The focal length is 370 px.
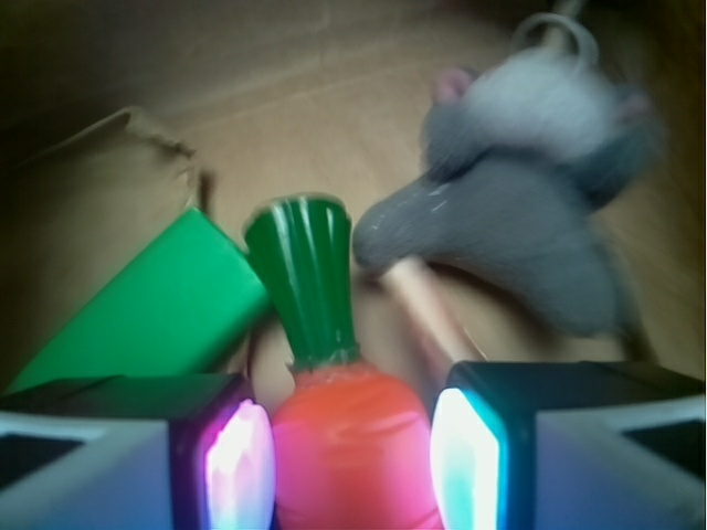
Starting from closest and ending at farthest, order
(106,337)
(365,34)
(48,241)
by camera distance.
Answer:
1. (106,337)
2. (48,241)
3. (365,34)

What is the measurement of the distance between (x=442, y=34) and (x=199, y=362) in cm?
13.3

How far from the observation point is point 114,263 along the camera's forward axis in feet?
0.32

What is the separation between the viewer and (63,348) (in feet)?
0.25

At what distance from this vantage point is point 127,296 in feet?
0.26

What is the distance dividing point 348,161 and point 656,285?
0.326ft

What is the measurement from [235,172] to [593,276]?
97 mm

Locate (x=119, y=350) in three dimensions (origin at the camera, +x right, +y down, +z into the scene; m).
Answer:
(-0.046, 0.017, 0.076)

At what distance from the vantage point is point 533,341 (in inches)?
3.84

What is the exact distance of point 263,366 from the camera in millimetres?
92

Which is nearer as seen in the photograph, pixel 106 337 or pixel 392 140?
pixel 106 337

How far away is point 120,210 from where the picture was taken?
102 millimetres

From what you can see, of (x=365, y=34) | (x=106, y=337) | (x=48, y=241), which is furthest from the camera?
(x=365, y=34)

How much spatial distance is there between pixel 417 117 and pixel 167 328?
96mm

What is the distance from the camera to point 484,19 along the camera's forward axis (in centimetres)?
12.8

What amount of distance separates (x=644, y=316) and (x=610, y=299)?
0.03 metres

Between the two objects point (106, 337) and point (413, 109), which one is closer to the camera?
point (106, 337)

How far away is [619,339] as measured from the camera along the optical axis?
0.10m

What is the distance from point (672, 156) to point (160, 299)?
0.17m

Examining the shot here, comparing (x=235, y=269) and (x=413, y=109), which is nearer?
(x=235, y=269)

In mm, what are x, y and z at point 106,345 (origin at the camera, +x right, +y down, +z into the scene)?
(-49, 16, 76)

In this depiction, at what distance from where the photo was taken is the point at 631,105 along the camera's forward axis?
117 mm

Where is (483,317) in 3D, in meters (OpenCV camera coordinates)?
(0.040, 0.013, 0.099)
